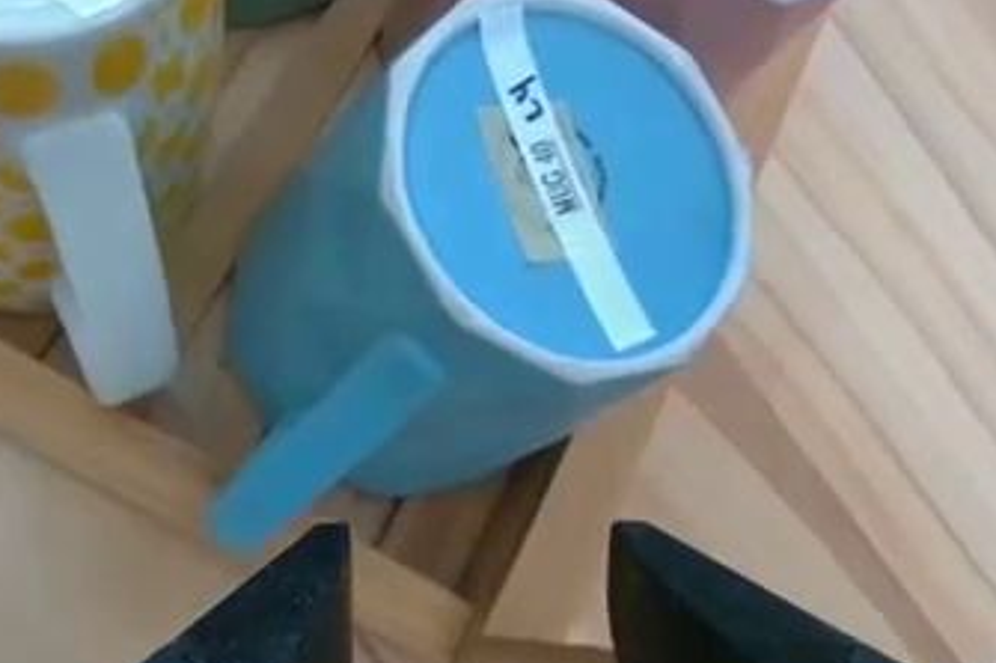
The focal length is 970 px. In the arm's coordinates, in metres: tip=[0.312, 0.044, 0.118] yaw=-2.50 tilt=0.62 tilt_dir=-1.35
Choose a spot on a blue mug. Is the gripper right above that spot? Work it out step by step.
Blue mug: at (542, 242)
Where the gripper would land: (291, 576)
Offset right in the image ≈ 0.021 m
Offset up in the image ≈ 0.051 m
Image right, in the arm's axes = (cos(yaw), sin(yaw)) = (cos(-2.50), sin(-2.50)) = (-0.801, -0.598)
Image up, in the arm's axes = (-sin(yaw), cos(yaw)) = (0.598, -0.801)
Move = offset right * image right + offset up * image up = 0.021 * (-0.801, -0.598) + 0.051 * (0.598, -0.801) = (0.014, -0.053) m
Goal = tip + move = (0.312, 0.044) + (0.014, -0.053) = (0.326, -0.009) m
Distance to move = sqrt(0.014^2 + (-0.053)^2) = 0.055 m
Lined up (within 0.02 m)? 0.055 >= 0.02, so no
